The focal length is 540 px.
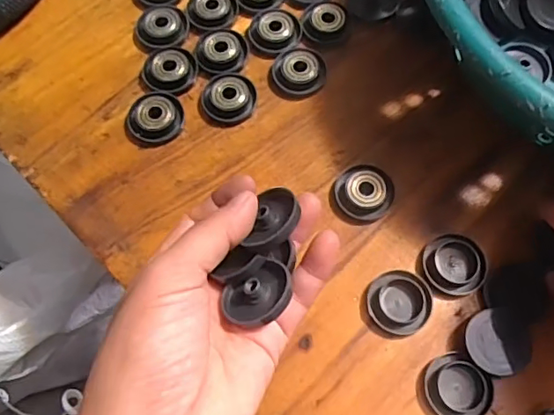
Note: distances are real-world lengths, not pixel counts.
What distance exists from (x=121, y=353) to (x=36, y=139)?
0.180 m

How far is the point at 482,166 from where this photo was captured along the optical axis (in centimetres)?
30.9

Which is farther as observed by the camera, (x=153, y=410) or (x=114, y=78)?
(x=114, y=78)

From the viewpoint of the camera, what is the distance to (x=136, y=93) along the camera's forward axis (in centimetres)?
33.0

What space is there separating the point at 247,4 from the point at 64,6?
12.1cm

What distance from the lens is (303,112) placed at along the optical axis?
1.054 feet

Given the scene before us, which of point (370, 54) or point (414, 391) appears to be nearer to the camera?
point (414, 391)

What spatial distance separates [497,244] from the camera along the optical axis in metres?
0.286

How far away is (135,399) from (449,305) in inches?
6.61

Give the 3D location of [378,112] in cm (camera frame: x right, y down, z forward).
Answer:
(6.1, -5.8, 32.3)

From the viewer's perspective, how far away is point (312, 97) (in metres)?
0.325

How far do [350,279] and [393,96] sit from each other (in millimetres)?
119

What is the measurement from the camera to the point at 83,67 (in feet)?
1.096

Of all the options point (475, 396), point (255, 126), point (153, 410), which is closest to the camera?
point (153, 410)

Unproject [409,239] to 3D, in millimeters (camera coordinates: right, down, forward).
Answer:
(73, 18, 293)

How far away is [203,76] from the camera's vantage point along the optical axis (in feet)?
1.084

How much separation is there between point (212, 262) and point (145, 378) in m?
0.051

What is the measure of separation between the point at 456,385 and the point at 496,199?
0.105 meters

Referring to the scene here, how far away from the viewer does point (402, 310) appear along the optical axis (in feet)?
0.905

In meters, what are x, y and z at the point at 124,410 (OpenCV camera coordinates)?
(-0.052, 0.069, 0.183)

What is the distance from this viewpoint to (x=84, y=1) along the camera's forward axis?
0.358 metres

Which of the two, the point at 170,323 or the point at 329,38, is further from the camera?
the point at 329,38

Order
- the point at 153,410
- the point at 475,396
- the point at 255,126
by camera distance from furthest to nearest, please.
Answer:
the point at 255,126
the point at 475,396
the point at 153,410
